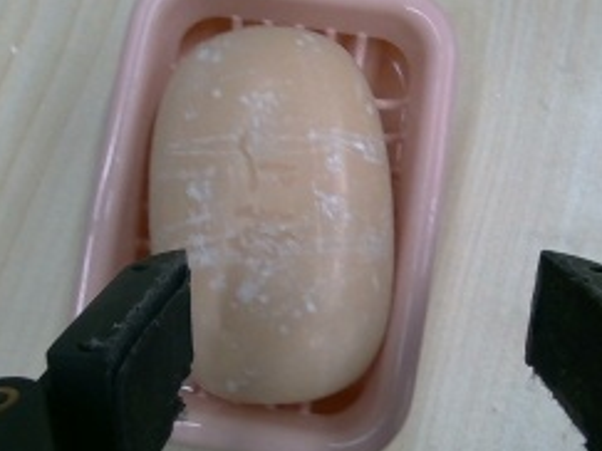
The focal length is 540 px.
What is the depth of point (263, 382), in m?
0.120
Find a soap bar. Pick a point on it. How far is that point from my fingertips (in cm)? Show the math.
Where the fingertips would meet: pixel (360, 288), depth ≈ 11.4 cm
Soap bar: pixel (268, 159), depth ≈ 11.7 cm
Ahead = object depth - fingertip depth = 11.7 - 11.4 = 0.3 cm
Right of the fingertips ≈ -2.0 cm
Down from the fingertips ≈ -2.8 cm
Distance = √(ahead² + right² + down²) = √(0.3² + (-2.0)² + (-2.8)²) = 3.5 cm
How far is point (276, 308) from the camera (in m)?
0.115
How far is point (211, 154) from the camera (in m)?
0.118
